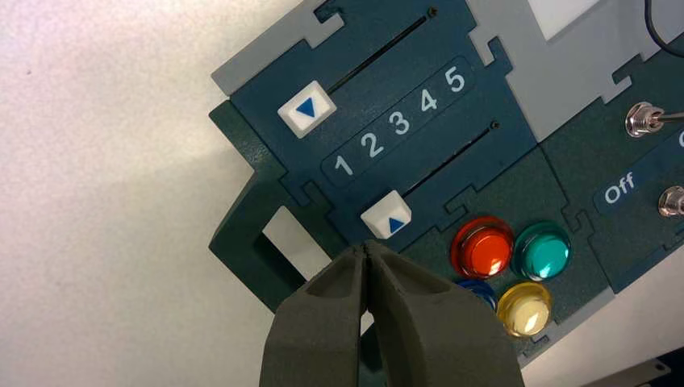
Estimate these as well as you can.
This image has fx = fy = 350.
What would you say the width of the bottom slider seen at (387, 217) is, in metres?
0.019 m
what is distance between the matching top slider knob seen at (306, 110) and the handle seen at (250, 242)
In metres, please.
0.062 m
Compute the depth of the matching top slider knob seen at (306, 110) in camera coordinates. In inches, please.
4.9 in
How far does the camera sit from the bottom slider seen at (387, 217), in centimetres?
14.6 cm
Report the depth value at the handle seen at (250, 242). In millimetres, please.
149 mm
